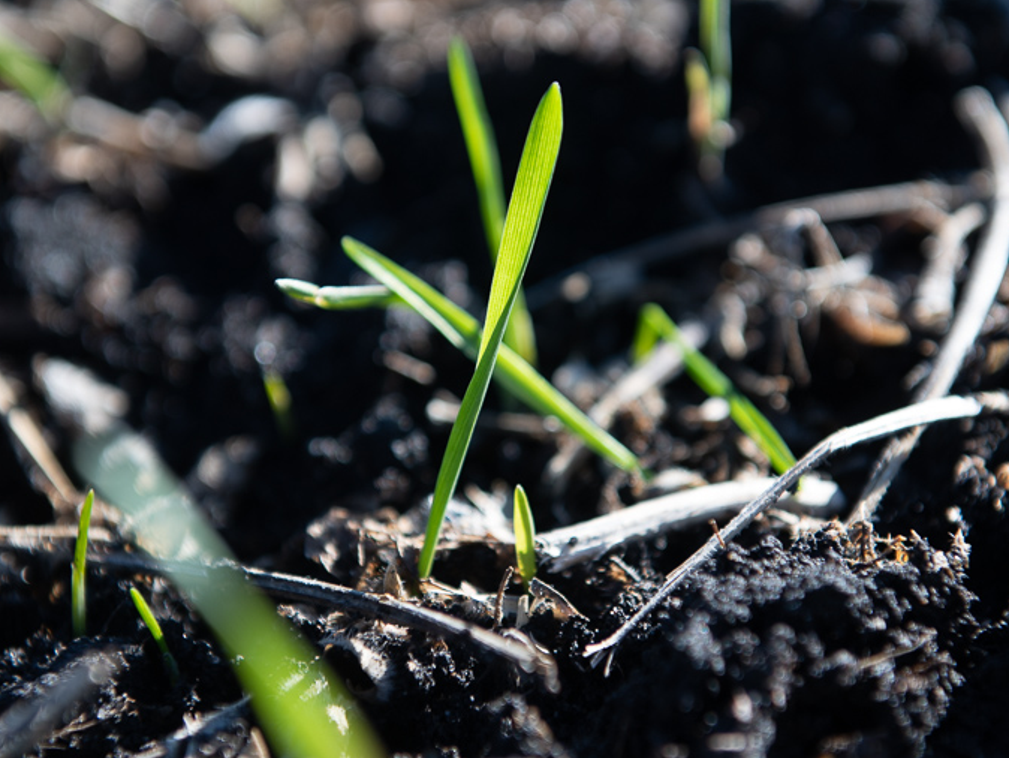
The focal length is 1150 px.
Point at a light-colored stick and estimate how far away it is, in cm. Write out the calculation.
Position in the image: (973, 291)
Endpoints: (872, 519), (1003, 120)
Size in the image = sqrt((1003 - 872)^2 + (519 - 120)^2) = 420 px
Physical size ≈ 5.2 cm
Depth = focal length * physical size / size in the image = 1150 * 5.2 / 420 = 14.2 cm
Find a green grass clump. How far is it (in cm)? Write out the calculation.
Position in the image: (499, 298)
Endpoints: (422, 577), (557, 87)
Size in the image = sqrt((557 - 422)^2 + (577 - 87)^2) = 508 px
Physical size ≈ 4.8 cm
Depth = focal length * physical size / size in the image = 1150 * 4.8 / 508 = 10.9 cm
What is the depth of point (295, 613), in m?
0.119
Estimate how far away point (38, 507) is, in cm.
14.2
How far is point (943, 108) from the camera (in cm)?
17.1
